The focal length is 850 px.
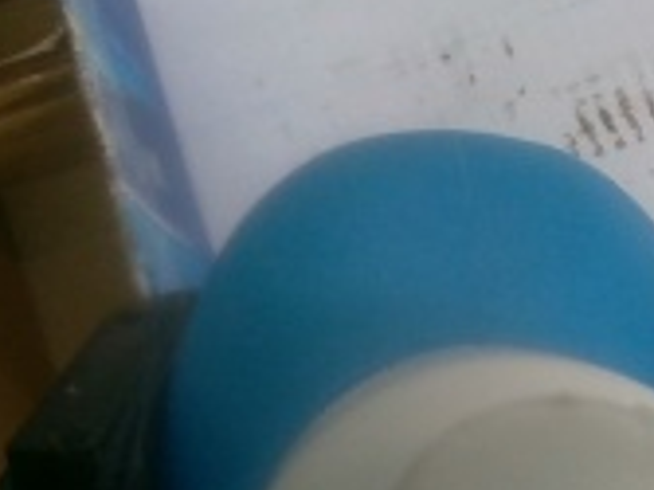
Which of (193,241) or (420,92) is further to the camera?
(420,92)

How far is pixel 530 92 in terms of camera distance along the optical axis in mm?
431

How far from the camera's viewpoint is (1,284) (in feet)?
1.272

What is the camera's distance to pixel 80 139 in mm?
377

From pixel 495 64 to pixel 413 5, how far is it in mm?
51

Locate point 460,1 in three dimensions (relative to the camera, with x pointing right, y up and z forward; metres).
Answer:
(0.067, 0.122, 0.433)

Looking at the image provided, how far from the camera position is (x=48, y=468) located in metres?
0.073

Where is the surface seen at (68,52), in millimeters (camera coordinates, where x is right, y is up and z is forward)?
(-83, 61, 277)

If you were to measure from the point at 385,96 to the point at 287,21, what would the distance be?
0.202 ft

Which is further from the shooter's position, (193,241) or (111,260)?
(111,260)

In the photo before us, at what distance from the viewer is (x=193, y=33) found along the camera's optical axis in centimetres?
43.4

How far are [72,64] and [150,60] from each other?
129 millimetres

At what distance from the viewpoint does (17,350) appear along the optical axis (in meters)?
0.382

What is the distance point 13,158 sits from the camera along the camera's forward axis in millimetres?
368

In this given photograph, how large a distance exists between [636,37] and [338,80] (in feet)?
0.497

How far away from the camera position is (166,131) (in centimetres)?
40.0

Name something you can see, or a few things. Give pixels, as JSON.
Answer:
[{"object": "blue bottle", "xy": [432, 276]}]
